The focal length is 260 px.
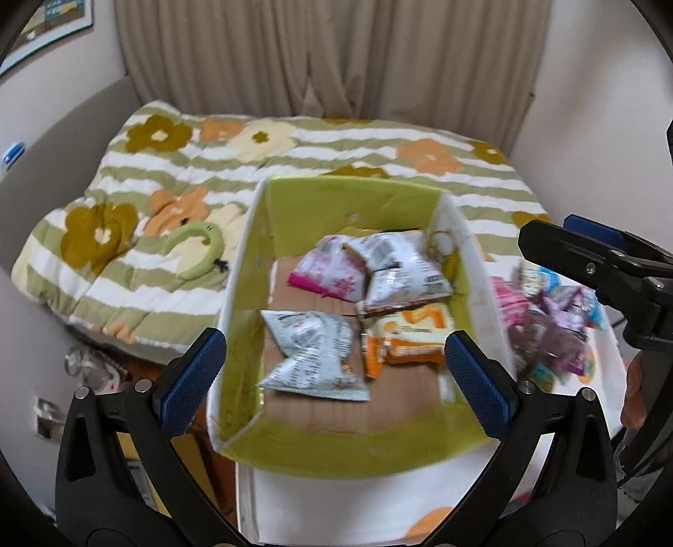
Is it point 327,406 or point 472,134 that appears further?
point 472,134

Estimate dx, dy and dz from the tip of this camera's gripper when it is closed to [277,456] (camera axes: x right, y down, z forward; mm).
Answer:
(-46, 119, 22)

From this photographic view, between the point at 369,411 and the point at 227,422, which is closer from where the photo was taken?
the point at 227,422

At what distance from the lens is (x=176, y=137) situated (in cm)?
82.1

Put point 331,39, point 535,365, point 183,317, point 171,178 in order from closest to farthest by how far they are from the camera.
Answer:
point 535,365 < point 183,317 < point 171,178 < point 331,39

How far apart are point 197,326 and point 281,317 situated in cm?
31.9

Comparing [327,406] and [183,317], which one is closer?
[327,406]

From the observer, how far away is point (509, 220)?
0.75m

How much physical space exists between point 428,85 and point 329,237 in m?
1.16

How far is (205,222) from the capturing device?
0.64 meters

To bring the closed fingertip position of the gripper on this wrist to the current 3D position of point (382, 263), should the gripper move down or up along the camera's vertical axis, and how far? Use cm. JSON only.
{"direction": "up", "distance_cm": 2.9}

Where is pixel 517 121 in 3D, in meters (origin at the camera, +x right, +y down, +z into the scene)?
(0.979, -0.736, 1.000)

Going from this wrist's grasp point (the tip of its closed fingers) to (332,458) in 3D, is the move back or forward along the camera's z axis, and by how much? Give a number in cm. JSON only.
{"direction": "forward", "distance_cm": 3.7}

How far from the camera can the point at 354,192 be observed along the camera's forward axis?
331 millimetres

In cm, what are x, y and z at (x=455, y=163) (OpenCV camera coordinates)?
(49.2, -39.2, 94.2)

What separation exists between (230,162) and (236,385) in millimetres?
846

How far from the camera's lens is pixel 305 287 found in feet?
1.11

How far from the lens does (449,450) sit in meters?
0.15

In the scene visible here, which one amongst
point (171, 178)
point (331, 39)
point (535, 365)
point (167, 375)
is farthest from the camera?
point (331, 39)

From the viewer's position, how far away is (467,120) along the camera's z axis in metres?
1.17

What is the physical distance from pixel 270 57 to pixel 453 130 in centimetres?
103.6

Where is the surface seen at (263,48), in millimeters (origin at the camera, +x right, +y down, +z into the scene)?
(-337, -972, 875)

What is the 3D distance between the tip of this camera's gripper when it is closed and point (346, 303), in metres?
0.21

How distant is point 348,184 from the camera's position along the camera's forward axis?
0.32 metres

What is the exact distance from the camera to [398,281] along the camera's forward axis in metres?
0.26

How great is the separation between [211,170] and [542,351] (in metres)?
0.99

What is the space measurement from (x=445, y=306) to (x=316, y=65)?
1142mm
